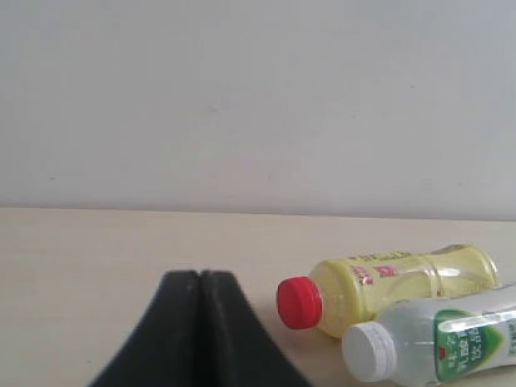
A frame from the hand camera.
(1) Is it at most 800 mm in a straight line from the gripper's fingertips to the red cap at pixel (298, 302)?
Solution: Yes.
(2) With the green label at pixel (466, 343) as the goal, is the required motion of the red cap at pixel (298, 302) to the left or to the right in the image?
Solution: Right.
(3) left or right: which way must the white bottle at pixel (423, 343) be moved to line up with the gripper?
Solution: Left.
